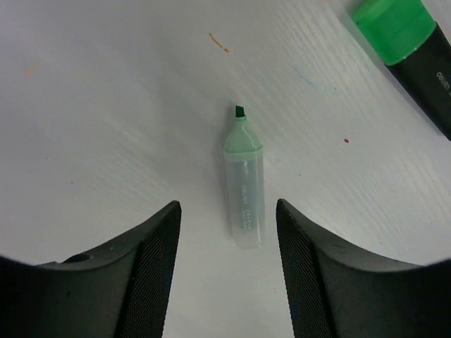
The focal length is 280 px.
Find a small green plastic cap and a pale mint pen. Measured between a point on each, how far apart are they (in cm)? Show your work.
Small green plastic cap: at (397, 26), depth ≈ 13.0 cm
Pale mint pen: at (243, 148), depth ≈ 16.7 cm
Difference across the image ≈ 9.0 cm
Depth difference = 16.7 - 13.0 = 3.7 cm
Total distance = √(difference across the image² + depth difference²) = √(9.0² + 3.7²) = 9.7 cm
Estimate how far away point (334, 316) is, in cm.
6.6
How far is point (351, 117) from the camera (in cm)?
16.8
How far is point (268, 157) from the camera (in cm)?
18.0
